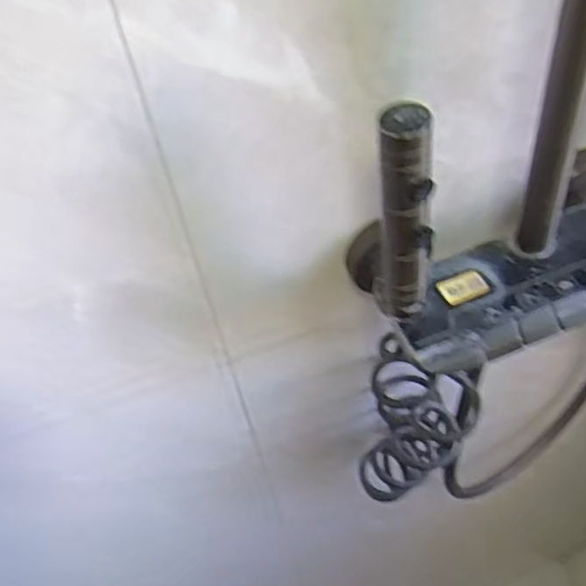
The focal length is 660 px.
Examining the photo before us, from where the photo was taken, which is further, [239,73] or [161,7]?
[239,73]

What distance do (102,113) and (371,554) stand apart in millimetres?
1275

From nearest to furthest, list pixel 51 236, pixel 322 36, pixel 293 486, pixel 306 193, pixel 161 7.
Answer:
pixel 161 7, pixel 322 36, pixel 51 236, pixel 306 193, pixel 293 486

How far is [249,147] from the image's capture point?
371 mm

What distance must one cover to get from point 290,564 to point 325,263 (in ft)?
3.279

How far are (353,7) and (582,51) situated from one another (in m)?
0.115

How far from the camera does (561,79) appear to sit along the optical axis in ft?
1.111

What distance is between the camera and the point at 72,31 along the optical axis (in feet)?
0.970

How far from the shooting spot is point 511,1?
14.25 inches

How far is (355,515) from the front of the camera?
139.8 cm

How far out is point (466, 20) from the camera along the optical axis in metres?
0.360

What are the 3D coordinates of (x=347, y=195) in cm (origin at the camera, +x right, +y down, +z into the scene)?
(3.4, -6.2, 41.8)

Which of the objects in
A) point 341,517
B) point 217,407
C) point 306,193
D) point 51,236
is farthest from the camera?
point 341,517

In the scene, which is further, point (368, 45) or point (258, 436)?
point (258, 436)

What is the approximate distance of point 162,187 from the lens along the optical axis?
370mm

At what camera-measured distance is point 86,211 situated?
14.45 inches

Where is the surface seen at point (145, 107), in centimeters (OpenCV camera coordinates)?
(-7.3, -9.2, 33.2)

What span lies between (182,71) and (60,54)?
0.056m

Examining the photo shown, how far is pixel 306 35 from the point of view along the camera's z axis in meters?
0.333

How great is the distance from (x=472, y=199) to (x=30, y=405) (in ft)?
1.132

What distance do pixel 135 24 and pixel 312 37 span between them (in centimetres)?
8.7

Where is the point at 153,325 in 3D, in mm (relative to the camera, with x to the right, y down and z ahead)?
(-95, 22, 454)

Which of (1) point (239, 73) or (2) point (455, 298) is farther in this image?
(2) point (455, 298)
